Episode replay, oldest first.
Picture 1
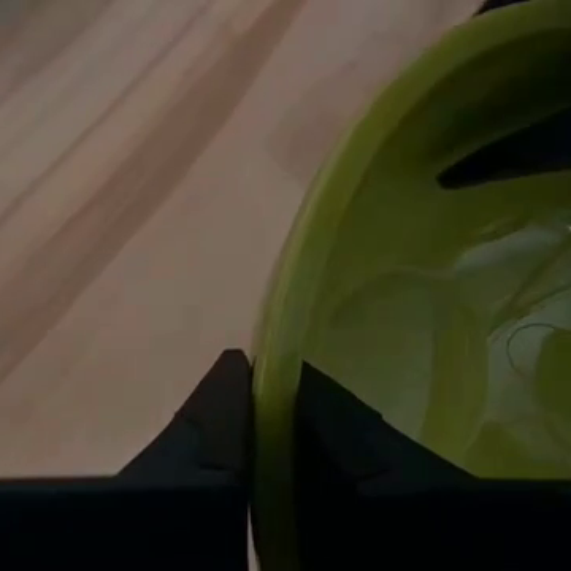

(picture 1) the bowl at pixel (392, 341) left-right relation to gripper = right
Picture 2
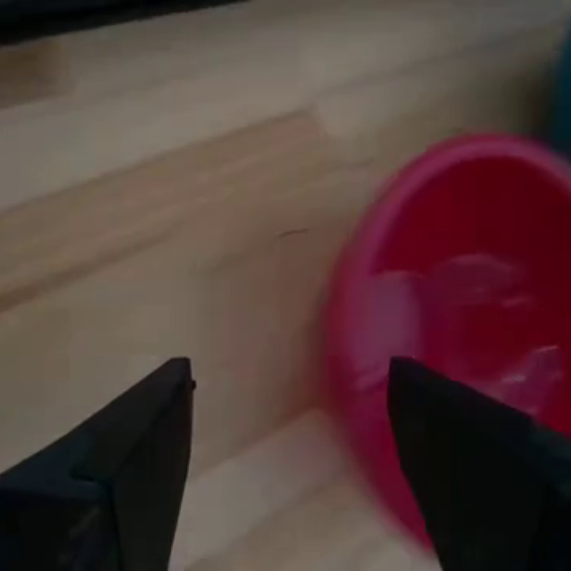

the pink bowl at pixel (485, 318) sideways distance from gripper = right: 6.9 centimetres
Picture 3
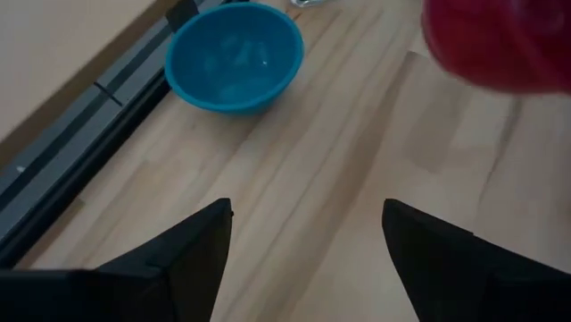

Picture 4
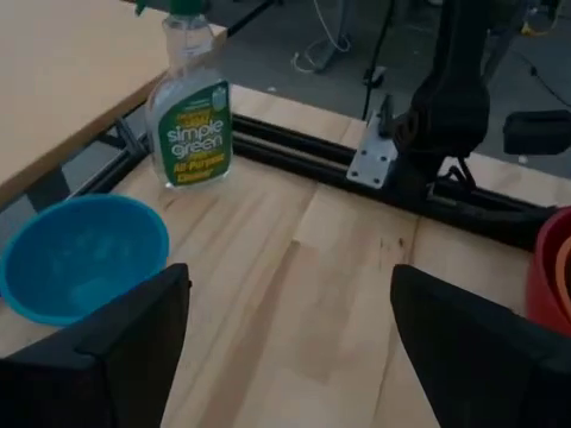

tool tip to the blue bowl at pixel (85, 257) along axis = 28.1 centimetres
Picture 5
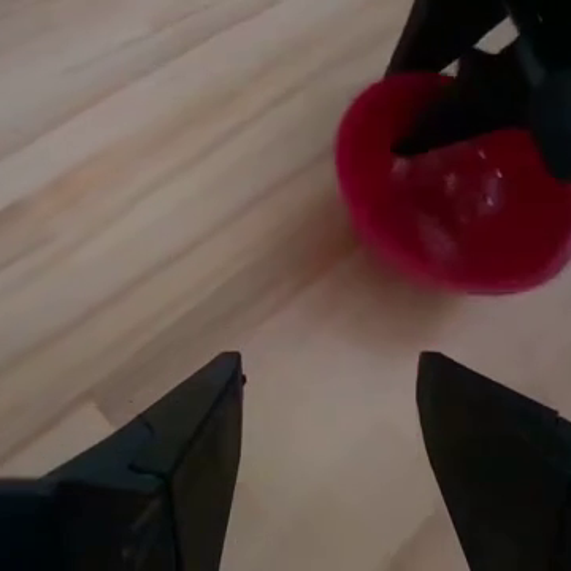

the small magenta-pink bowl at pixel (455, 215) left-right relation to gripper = right
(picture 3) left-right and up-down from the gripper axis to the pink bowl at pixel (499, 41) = right: 7.5 centimetres, up: 6.3 centimetres
